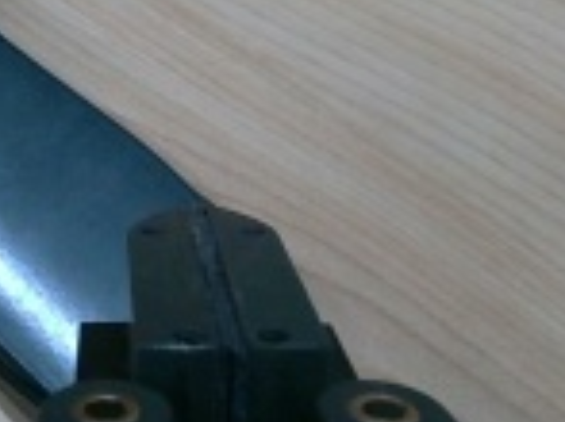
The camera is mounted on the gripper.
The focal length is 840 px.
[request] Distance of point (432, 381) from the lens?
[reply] 154 mm
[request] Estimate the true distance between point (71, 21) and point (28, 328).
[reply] 85 mm
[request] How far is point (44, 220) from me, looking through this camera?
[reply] 143 mm
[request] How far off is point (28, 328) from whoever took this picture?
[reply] 132 mm
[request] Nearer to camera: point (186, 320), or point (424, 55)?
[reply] Point (186, 320)
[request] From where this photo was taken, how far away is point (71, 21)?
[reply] 188 mm
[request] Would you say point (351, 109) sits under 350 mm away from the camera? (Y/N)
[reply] Y
